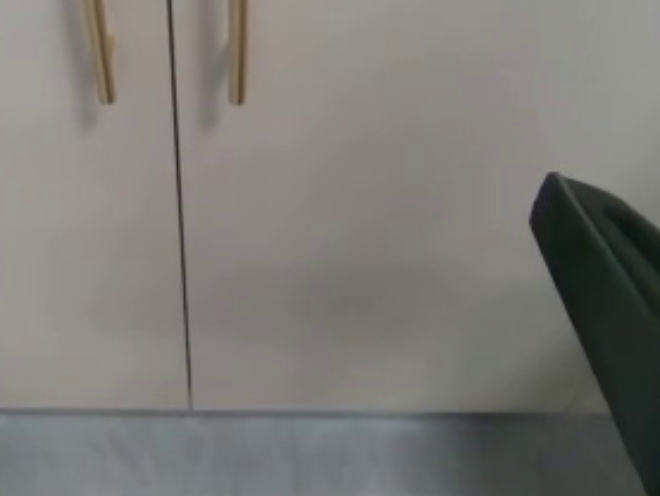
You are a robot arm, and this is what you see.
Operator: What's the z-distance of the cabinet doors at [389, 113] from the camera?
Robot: 49.2 centimetres
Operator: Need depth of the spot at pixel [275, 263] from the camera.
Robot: 59.9 centimetres
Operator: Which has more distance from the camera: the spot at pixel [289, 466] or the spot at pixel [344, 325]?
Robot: the spot at pixel [289, 466]
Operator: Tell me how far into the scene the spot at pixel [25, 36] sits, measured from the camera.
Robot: 41.0 centimetres
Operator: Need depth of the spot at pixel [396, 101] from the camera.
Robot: 48.6 centimetres
